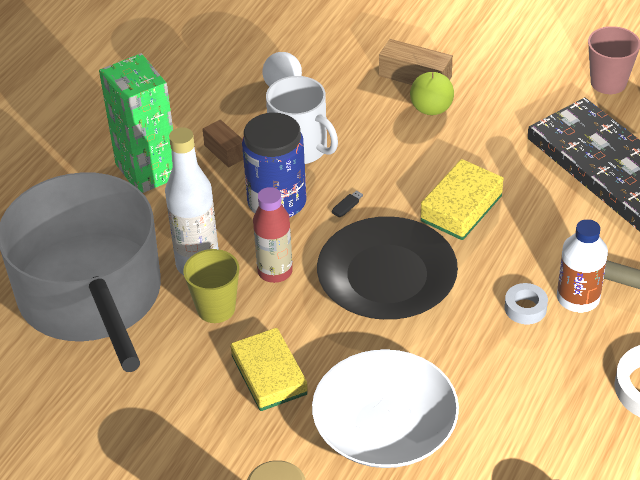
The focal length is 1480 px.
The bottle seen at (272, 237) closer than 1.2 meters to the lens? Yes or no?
No
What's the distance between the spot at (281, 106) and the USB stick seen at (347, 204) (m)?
~0.19 meters
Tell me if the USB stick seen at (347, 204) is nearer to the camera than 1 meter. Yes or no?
No
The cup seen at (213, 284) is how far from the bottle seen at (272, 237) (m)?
~0.11 meters
